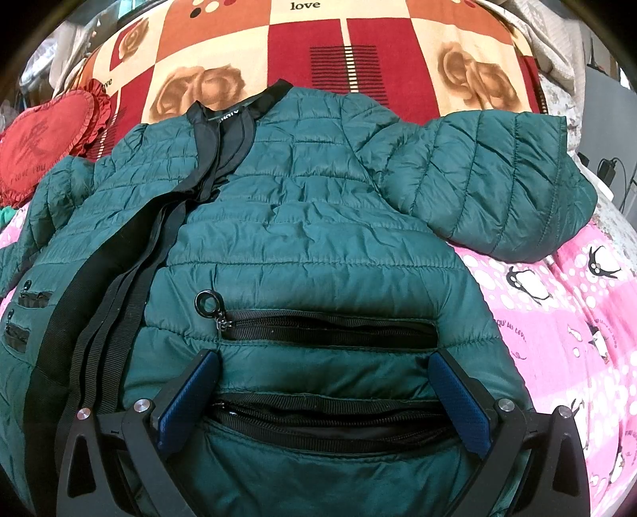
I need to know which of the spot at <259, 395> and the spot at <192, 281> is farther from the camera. the spot at <192, 281>
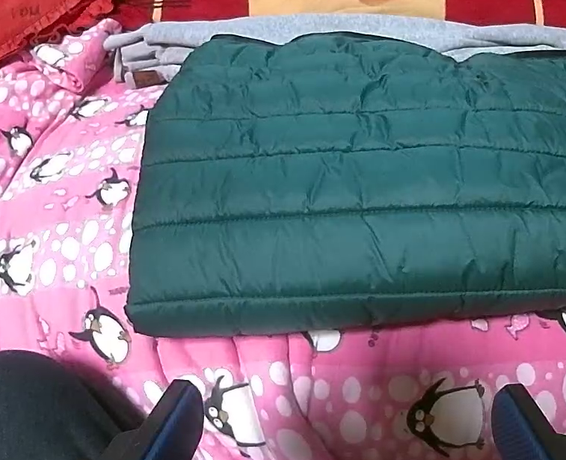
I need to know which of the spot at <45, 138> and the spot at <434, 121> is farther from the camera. the spot at <45, 138>
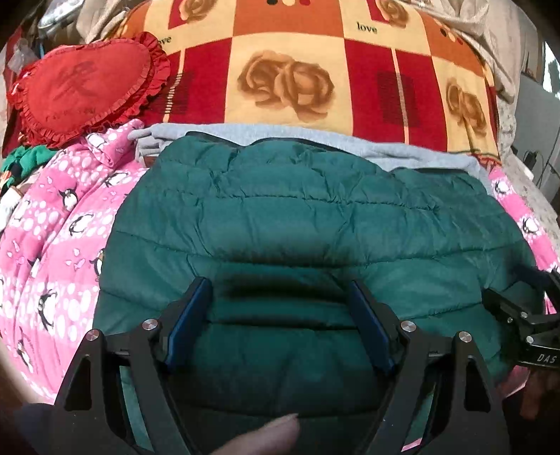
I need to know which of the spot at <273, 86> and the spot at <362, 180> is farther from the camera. the spot at <273, 86>
